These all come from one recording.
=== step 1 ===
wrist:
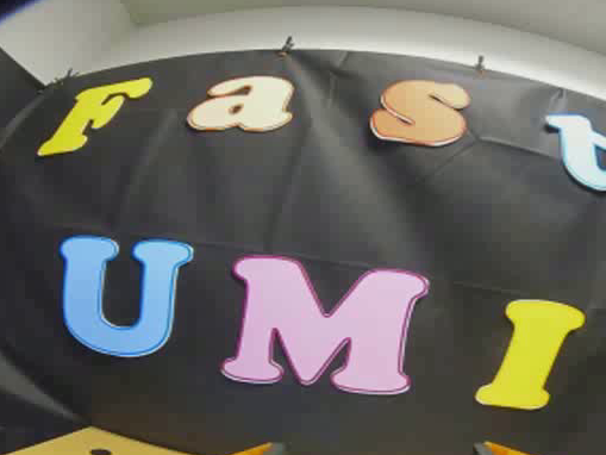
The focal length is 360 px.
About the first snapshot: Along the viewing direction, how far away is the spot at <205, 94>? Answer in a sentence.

From the lens, the spot at <205, 94> is about 83.0 cm away.

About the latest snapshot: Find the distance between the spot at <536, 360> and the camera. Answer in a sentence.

From the look of it, the spot at <536, 360> is 57.7 cm from the camera.

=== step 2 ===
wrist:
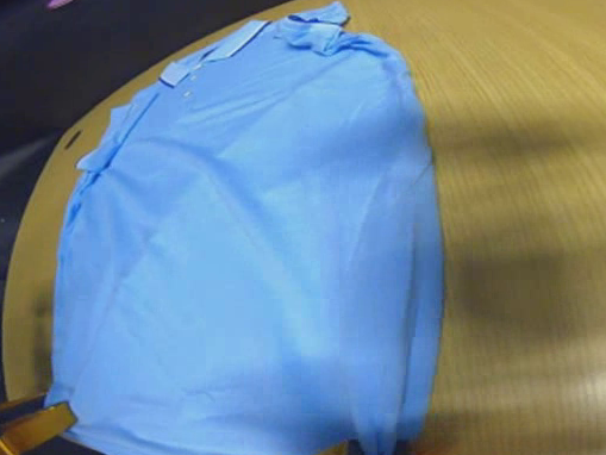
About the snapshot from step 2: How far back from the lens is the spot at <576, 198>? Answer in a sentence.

The spot at <576, 198> sits 13.1 cm from the camera.

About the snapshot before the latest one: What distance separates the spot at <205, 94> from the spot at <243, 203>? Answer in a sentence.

The Euclidean distance from the spot at <205, 94> to the spot at <243, 203> measures 38.6 cm.

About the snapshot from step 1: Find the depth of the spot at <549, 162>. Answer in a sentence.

Measured from the camera, the spot at <549, 162> is 65.1 cm away.

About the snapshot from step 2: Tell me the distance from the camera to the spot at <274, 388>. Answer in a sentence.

The distance between the camera and the spot at <274, 388> comes out to 17.3 cm.

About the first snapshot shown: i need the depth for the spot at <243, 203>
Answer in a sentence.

The camera is separated from the spot at <243, 203> by 73.5 cm.

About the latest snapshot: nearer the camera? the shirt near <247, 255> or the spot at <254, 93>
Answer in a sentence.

Between the shirt near <247, 255> and the spot at <254, 93>, the one more in the foreground is the shirt near <247, 255>.

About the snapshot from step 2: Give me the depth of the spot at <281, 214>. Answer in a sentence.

Looking through the camera, the spot at <281, 214> is about 22.0 cm away.

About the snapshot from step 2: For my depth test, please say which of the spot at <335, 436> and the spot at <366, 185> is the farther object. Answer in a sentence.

Of the pair the spot at <335, 436> and the spot at <366, 185>, the one farther out is the spot at <366, 185>.

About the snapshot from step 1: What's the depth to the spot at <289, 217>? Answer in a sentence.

From the look of it, the spot at <289, 217> is 71.5 cm from the camera.

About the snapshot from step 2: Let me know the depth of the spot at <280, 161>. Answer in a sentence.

In camera coordinates, the spot at <280, 161> has a depth of 24.3 cm.

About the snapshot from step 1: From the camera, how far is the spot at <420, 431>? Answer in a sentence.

The spot at <420, 431> sits 59.7 cm from the camera.

